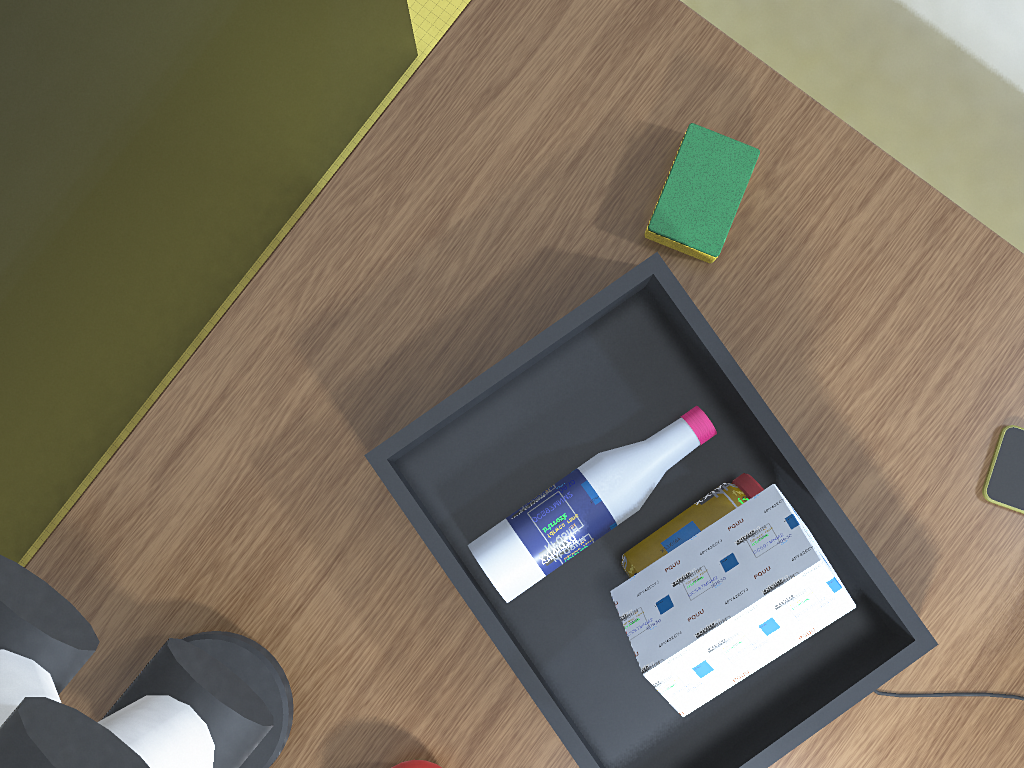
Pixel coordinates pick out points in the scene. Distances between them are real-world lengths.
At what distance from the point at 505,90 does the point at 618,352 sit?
0.853ft

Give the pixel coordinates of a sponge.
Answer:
(702, 193)

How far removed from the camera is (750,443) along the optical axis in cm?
123.0

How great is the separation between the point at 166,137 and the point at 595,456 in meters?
0.642

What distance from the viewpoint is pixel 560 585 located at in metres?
1.219

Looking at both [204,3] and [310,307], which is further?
[204,3]

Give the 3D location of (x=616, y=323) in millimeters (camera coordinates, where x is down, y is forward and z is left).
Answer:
(-54, 1239, -93)

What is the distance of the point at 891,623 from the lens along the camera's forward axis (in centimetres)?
119.2

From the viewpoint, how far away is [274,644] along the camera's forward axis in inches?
47.92

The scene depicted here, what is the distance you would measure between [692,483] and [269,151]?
2.898ft

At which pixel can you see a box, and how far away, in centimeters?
(729, 601), 105.4 centimeters

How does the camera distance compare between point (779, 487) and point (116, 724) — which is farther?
point (779, 487)

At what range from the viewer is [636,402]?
4.046ft

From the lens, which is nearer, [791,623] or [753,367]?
[791,623]

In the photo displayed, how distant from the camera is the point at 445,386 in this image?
4.058ft

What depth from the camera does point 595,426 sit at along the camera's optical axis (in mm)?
1231

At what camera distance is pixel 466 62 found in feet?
4.142

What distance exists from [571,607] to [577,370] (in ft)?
0.686

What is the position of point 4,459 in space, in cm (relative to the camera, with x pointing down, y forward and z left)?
(9.5, 174.4, 63.8)
